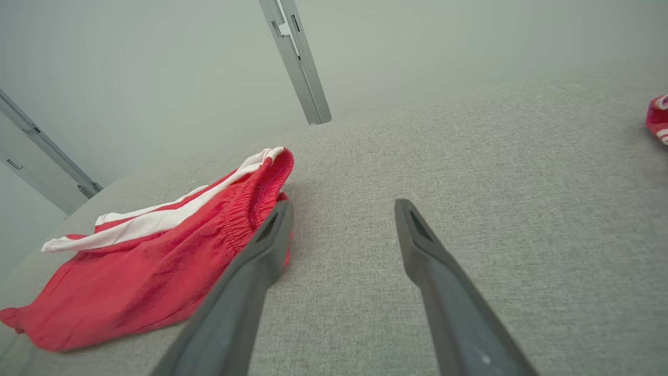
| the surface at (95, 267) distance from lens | 25.9 centimetres |
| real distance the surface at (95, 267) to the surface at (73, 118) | 91.5 centimetres |
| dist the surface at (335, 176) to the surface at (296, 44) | 48.4 centimetres |
